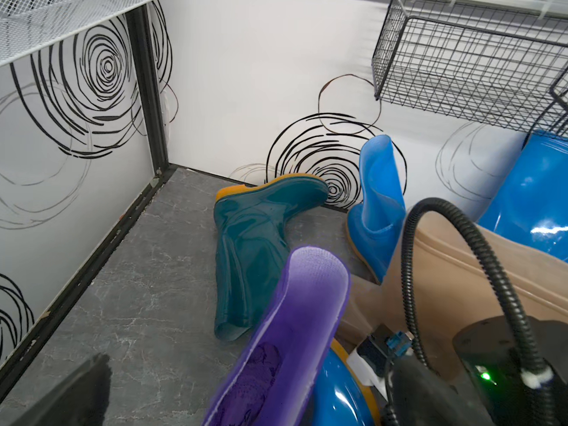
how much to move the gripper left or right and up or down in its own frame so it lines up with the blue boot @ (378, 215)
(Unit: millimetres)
145 millimetres right; 78 millimetres down
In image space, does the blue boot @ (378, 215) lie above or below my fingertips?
above
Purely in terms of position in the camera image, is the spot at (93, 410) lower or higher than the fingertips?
lower
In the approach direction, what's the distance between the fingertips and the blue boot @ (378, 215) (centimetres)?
22.9 centimetres
